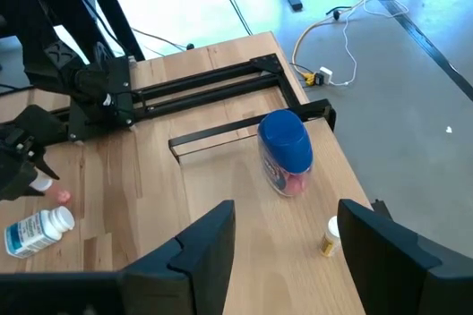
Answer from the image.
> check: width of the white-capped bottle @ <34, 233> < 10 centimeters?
yes
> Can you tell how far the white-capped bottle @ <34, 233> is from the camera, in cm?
Depth: 43.1 centimeters.
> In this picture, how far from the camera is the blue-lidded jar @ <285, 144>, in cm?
Approximately 25.8 centimeters.
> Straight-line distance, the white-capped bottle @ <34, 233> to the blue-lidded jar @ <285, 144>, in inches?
Around 16.6 inches, point to point.
